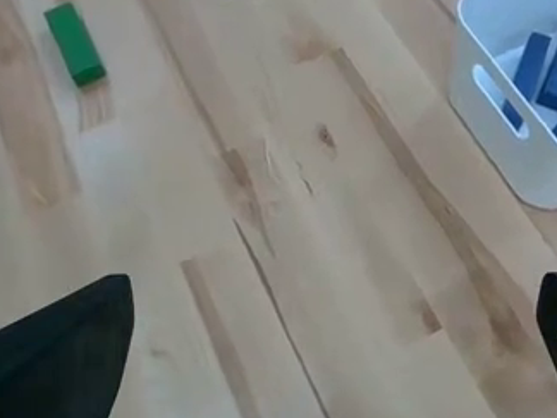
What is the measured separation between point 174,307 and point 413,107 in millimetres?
219

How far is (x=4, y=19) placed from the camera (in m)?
0.473

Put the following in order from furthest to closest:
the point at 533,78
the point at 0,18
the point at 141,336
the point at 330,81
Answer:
the point at 0,18, the point at 330,81, the point at 533,78, the point at 141,336

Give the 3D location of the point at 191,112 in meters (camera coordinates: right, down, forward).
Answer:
(-0.064, -0.071, 0.418)

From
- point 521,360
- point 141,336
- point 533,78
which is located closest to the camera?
point 521,360

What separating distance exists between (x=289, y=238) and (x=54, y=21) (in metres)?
0.262

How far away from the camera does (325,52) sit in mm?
432

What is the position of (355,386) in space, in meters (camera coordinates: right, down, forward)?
(0.045, 0.104, 0.327)

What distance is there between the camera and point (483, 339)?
332mm

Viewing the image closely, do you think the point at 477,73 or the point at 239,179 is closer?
the point at 477,73

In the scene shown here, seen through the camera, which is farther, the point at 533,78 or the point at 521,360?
the point at 533,78

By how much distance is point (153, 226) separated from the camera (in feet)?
1.249

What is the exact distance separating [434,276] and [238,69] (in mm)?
214

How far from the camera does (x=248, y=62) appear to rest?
0.433 metres

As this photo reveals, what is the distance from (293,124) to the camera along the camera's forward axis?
40.7cm

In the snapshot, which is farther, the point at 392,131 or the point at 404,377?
the point at 392,131

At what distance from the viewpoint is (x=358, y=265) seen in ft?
1.173

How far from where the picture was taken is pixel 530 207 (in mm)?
365

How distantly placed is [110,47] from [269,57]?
0.128 metres

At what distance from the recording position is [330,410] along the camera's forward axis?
322 millimetres

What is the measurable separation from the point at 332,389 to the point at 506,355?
0.345ft

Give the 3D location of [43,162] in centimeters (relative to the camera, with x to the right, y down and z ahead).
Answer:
(-16.9, -3.4, 40.9)

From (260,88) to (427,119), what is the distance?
12.5 centimetres
